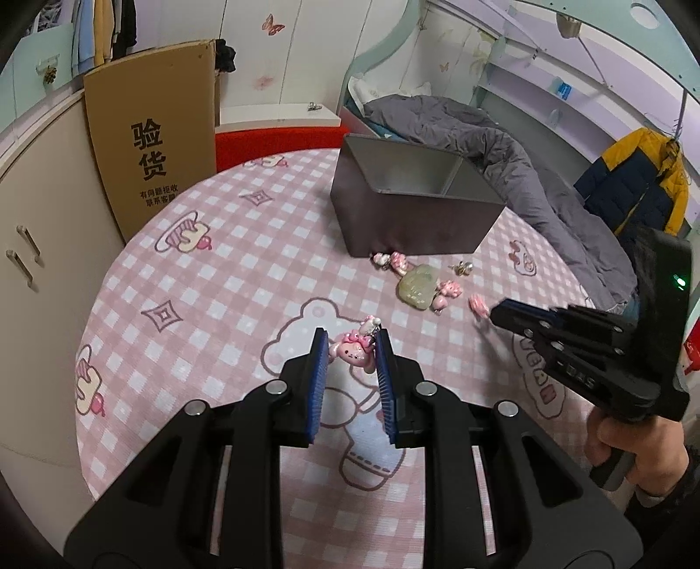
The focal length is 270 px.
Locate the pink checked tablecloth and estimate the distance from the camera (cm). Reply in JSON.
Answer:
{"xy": [245, 280], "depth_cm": 18.5}

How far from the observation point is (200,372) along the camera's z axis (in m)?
0.136

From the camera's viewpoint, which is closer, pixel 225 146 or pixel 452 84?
pixel 225 146

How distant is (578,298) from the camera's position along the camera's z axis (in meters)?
0.273

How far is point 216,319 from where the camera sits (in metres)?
0.161

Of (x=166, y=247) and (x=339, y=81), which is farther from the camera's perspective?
(x=339, y=81)

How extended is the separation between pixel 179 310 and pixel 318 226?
13.7 cm

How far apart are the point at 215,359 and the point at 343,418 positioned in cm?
8.5

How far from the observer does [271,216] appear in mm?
233

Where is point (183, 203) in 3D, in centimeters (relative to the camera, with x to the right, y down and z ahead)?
(-16.3, -6.4, 21.8)

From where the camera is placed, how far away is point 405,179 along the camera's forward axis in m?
0.281

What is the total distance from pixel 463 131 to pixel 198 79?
1.118 metres

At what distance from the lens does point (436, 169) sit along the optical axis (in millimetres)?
280

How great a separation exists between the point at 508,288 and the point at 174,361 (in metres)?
0.296

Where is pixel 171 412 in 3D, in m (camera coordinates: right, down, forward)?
(-0.104, 0.082, 0.114)

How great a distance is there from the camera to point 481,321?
21.0 centimetres

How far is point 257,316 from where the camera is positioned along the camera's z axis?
170 mm

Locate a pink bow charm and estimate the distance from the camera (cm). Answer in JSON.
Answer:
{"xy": [353, 352], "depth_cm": 12.2}

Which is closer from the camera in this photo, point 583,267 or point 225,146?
point 583,267

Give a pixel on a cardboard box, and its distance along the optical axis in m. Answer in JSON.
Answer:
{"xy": [149, 145], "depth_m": 0.613}
